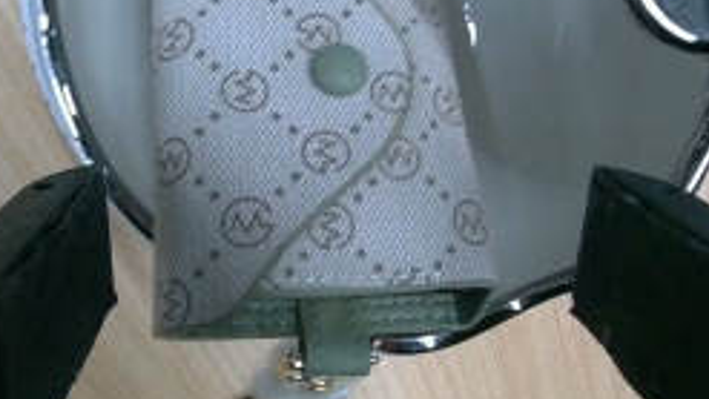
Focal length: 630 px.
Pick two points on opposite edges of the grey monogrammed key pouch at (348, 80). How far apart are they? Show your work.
True size ≈ 5.8 cm
Edge pixels: (156, 83), (455, 79)
Size in pixels = √((455 − 156)² + (83 − 79)²) = 299 px
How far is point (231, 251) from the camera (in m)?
0.101
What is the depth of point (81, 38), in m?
0.117
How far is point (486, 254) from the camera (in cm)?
11.3
